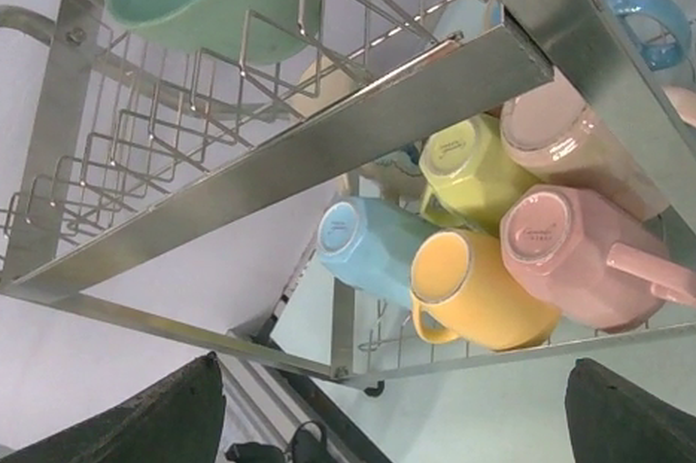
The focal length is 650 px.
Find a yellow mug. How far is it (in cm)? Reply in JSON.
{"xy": [467, 292], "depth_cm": 43.4}
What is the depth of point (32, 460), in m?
0.09
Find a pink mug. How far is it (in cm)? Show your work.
Location: (586, 259)
Opposite edges: (569, 316), (631, 216)
Apparent span = sqrt((631 - 569)^2 + (316 - 216)^2) = 118 px
True span ≈ 7.5 cm
Depth = focal length * true span / apparent span = 650 * 7.5 / 118 = 41.3 cm
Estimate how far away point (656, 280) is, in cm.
38.5
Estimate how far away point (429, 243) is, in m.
0.46
